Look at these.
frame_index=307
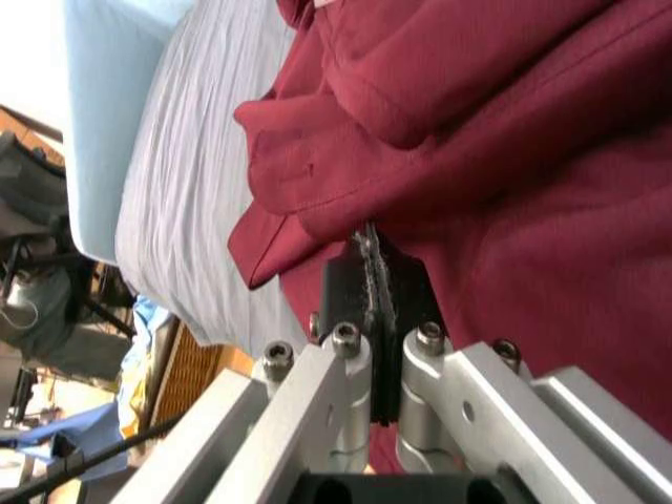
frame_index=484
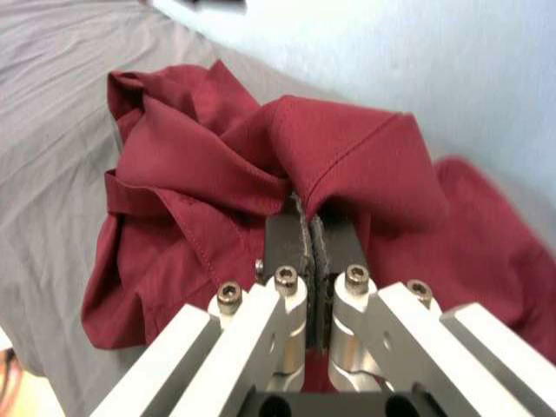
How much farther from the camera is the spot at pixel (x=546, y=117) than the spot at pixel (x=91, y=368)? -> Roughly 19.6cm
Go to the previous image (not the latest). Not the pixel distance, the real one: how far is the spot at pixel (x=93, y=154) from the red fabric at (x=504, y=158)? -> Roughly 123.4cm
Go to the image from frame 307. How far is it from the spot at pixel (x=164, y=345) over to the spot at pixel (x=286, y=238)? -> Roughly 121.6cm
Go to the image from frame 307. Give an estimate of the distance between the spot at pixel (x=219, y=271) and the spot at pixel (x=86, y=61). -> Roughly 97.3cm
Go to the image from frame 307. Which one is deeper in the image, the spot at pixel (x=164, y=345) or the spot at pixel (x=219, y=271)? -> The spot at pixel (x=164, y=345)
